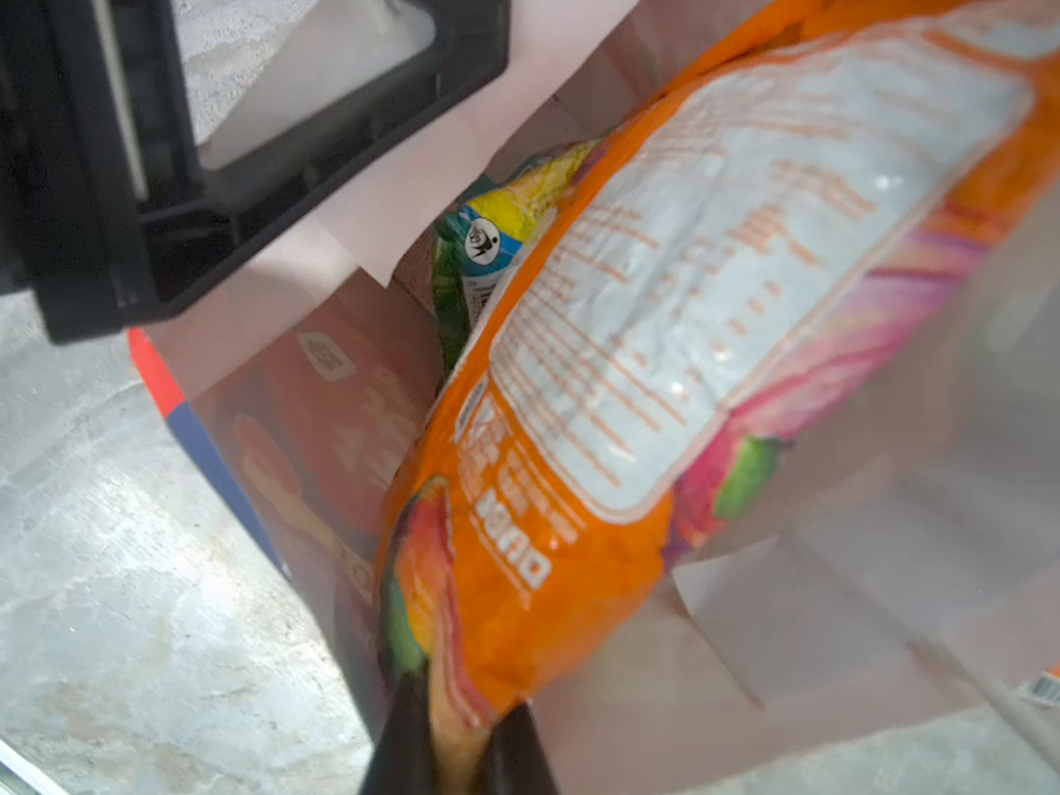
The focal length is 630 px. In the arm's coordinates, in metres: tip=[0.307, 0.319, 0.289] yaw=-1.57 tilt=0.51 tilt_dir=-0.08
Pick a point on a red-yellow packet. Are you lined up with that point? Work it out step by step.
Red-yellow packet: at (793, 206)
Going straight down, the gripper lands at: (445, 707)
Offset right in the picture ≈ 0.032 m
Offset up in the picture ≈ 0.062 m
Picture right, in the arm's axes = (cos(yaw), sin(yaw)) = (cos(-1.57), sin(-1.57)) = (0.001, -1.000)
Picture up, in the arm's axes = (-sin(yaw), cos(yaw)) = (1.000, 0.001)
Move = offset right · picture right + offset up · picture up = 0.032 · (0.001, -1.000) + 0.062 · (1.000, 0.001) = (0.062, -0.032) m
Goal = tip + move = (0.307, 0.319) + (0.062, -0.032) = (0.369, 0.287) m
Distance to move = √(0.062² + (-0.032)²) = 0.070 m
Lined up (within 0.02 m)? 0.070 ≥ 0.02, so no
